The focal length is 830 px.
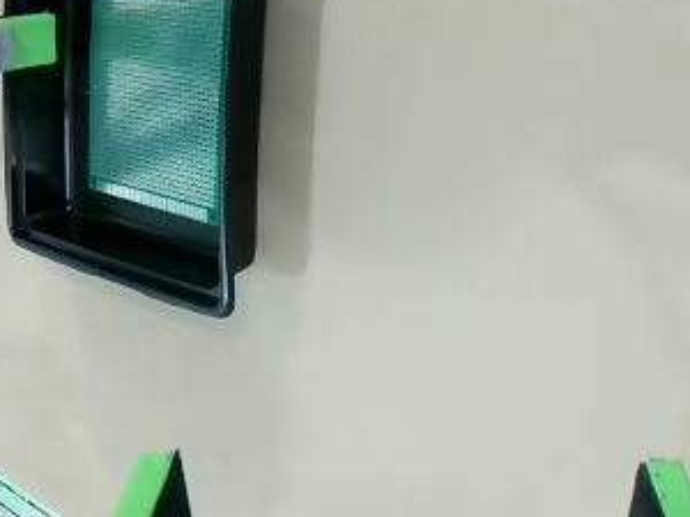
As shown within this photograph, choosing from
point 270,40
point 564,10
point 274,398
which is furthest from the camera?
point 274,398

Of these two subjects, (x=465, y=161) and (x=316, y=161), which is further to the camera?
(x=316, y=161)

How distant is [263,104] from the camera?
0.309 meters

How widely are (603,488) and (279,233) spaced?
0.155 m

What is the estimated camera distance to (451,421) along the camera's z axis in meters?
0.297

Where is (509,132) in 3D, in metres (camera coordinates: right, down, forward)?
(0.053, -0.041, 0.260)

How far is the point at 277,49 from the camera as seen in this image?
0.985 ft

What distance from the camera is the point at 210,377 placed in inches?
14.14

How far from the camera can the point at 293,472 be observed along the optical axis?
346 mm

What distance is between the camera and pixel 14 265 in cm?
42.4

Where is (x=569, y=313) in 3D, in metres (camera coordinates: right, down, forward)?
(0.073, 0.018, 0.263)

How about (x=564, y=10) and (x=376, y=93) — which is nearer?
(x=564, y=10)

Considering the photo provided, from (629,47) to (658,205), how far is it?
50mm

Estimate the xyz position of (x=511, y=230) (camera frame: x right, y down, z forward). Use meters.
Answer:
(0.055, -0.009, 0.267)

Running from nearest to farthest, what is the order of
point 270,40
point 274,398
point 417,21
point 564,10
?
point 564,10
point 417,21
point 270,40
point 274,398

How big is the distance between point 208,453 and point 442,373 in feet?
0.444

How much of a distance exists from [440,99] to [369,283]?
2.90 inches

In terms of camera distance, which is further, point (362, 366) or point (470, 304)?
point (362, 366)

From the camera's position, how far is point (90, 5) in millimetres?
349

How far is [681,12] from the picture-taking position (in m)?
0.221

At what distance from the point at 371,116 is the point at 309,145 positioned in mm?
29

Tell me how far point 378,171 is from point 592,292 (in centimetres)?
8.6

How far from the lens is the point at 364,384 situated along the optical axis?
0.314 meters
